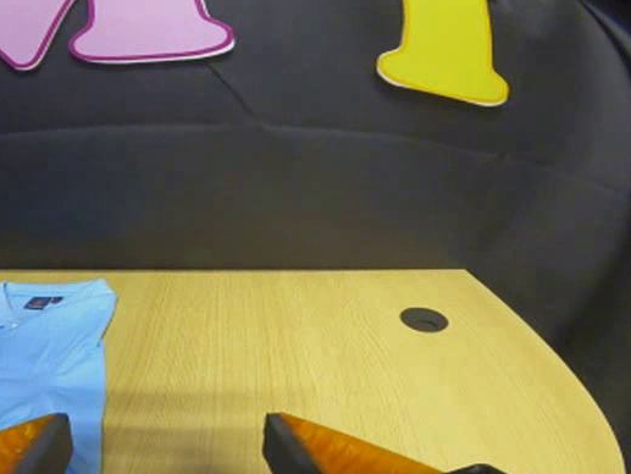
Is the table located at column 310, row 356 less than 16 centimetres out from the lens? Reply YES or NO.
NO
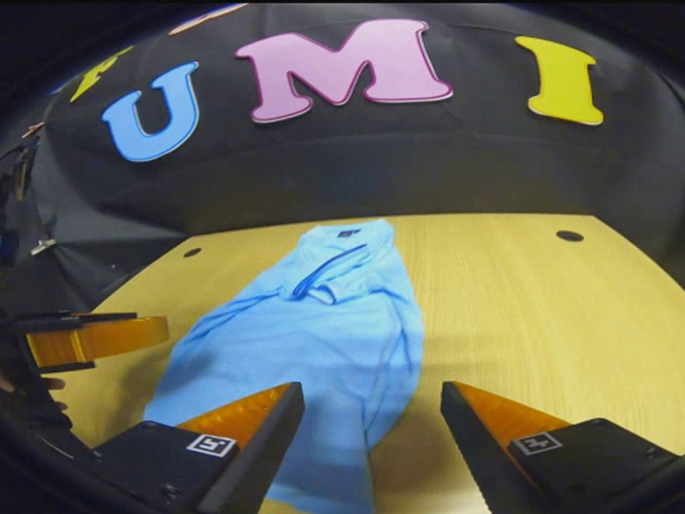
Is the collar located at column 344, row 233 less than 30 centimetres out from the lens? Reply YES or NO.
NO
